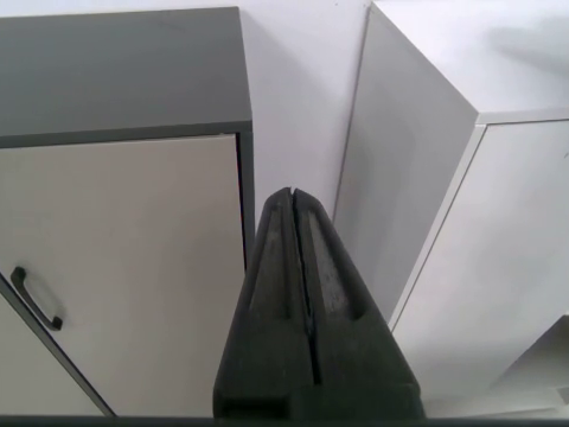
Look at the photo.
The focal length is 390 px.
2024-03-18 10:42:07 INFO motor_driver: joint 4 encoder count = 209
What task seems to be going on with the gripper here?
Possibly approaching a cabinet
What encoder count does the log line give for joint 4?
209
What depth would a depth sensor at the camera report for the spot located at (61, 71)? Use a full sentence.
Judging by eye, the spot located at (61, 71) is 35.4 centimeters from the camera.
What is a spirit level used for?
A spirit level is used to check whether a surface is perfectly horizontal or vertical.
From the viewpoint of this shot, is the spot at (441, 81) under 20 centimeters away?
nope
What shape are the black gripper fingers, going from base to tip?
Long and tapered
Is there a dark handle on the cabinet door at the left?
Yes, there is a dark handle on the door at the left.
